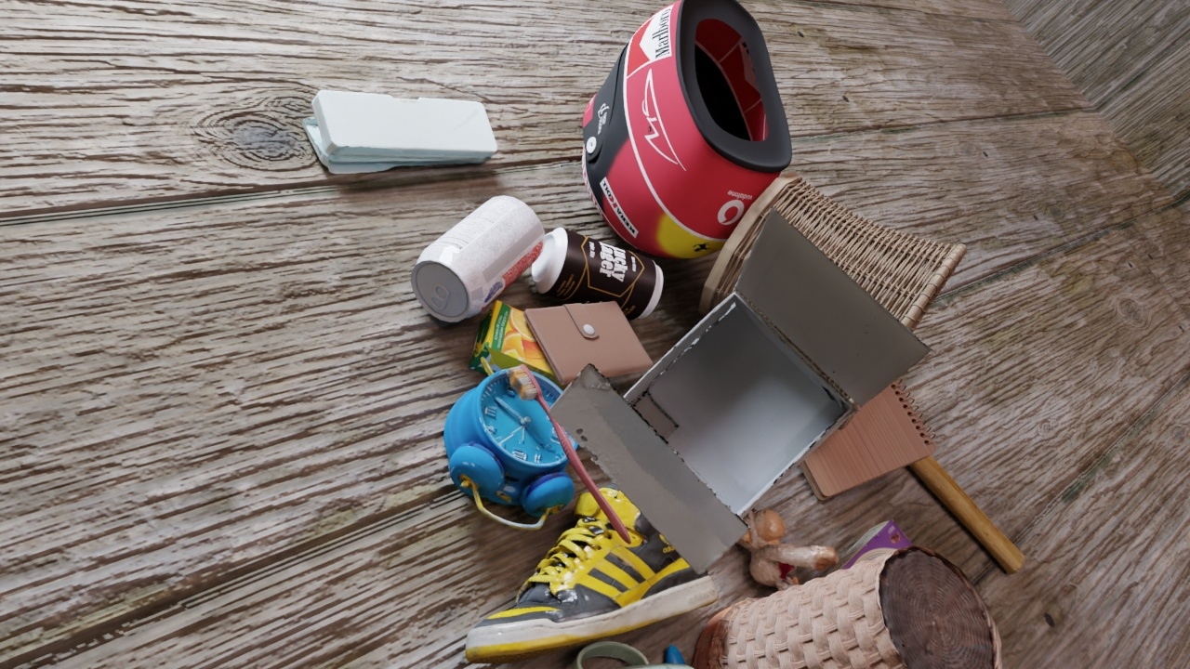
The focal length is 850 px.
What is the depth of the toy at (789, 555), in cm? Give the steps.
Edges: (749, 512), (834, 565)
True size ≈ 9.9 cm
Apparent size = √((834 − 749)² + (565 − 512)²) = 100 px
Depth = focal length × true size ÷ apparent size = 850 × 9.9 ÷ 100 = 84.2 cm
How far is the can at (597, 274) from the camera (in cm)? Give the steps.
Edges: (537, 258), (660, 299)
True size ≈ 13.8 cm
Apparent size = √((660 − 537)² + (299 − 258)²) = 130 px
Depth = focal length × true size ÷ apparent size = 850 × 13.8 ÷ 130 = 90.2 cm
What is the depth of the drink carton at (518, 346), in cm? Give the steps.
Edges: (469, 366), (551, 367)
True size ≈ 7.9 cm
Apparent size = √((551 − 469)² + (367 − 366)²) = 82 px
Depth = focal length × true size ÷ apparent size = 850 × 7.9 ÷ 82 = 81.9 cm
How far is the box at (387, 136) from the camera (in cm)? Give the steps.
Edges: (305, 131), (493, 131)
True size ≈ 19.8 cm
Apparent size = 493 − 305 = 188 px
Depth = focal length × true size ÷ apparent size = 850 × 19.8 ÷ 188 = 89.5 cm
